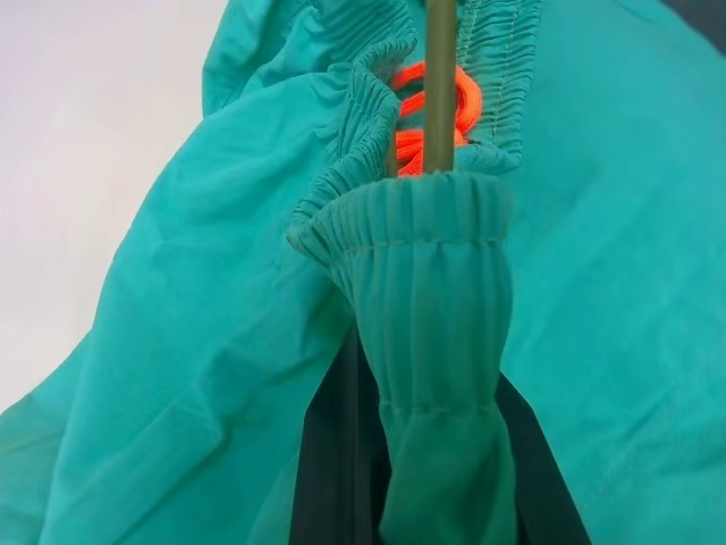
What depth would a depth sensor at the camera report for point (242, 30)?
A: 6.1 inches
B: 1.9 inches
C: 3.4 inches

A

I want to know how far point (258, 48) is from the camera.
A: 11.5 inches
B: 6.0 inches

B

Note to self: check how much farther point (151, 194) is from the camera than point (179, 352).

0.8 inches

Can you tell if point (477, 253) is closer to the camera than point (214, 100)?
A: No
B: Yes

B

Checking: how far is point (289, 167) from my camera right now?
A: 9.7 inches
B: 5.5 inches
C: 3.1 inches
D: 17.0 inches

B

